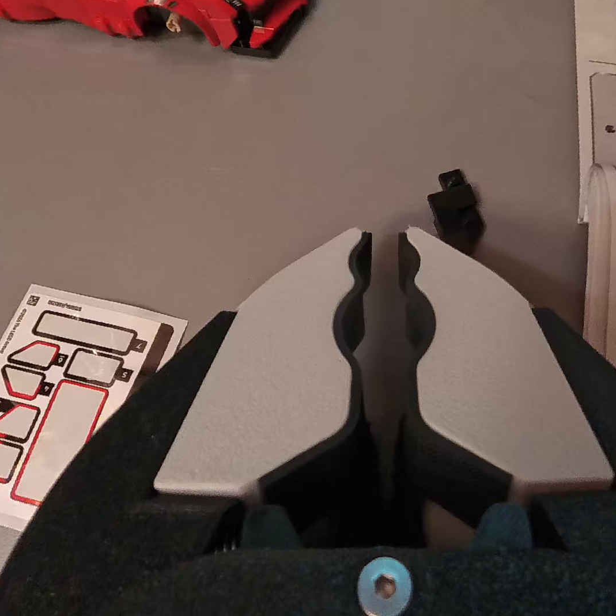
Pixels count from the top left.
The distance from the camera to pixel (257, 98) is 18 cm.
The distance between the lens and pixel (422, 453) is 7 cm.
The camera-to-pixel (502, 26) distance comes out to 17 cm.
